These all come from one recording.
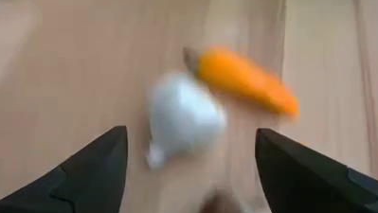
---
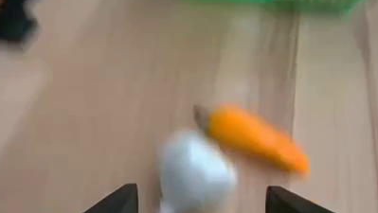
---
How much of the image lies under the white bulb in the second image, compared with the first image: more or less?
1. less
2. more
1
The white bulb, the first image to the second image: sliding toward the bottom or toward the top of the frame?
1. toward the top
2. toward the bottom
2
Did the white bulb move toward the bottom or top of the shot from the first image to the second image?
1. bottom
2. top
1
